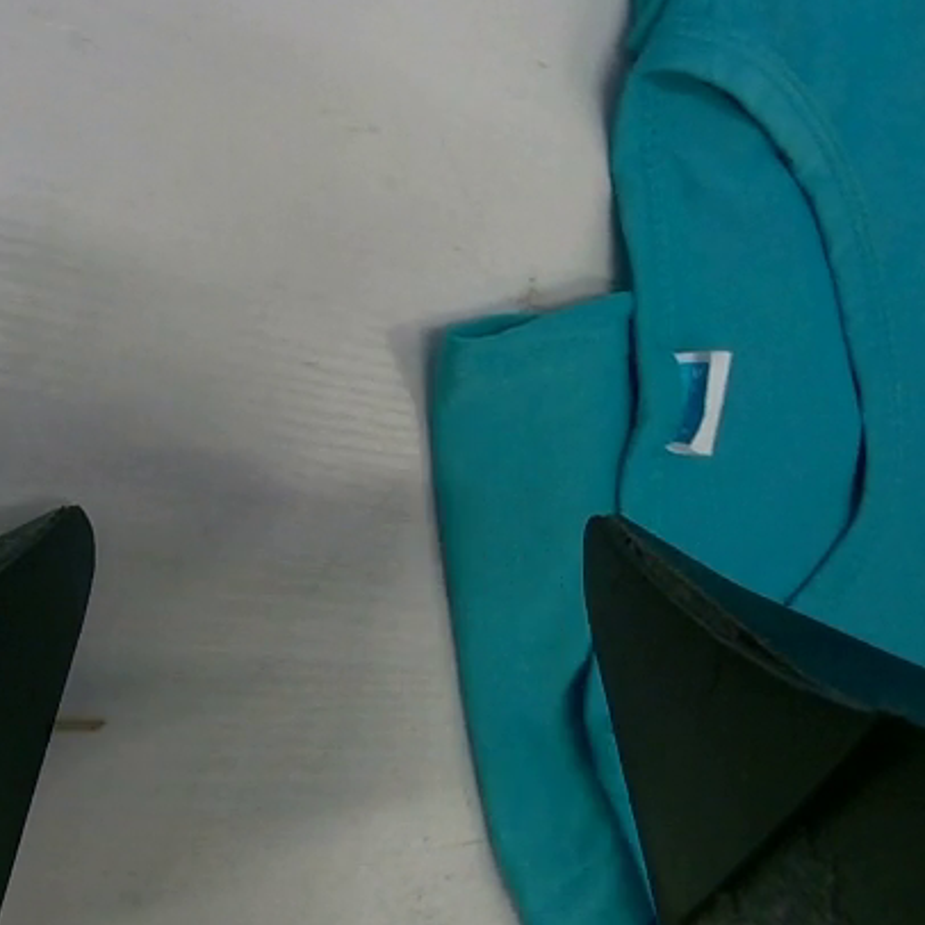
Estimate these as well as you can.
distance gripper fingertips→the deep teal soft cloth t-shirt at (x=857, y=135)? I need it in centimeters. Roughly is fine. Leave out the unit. 18
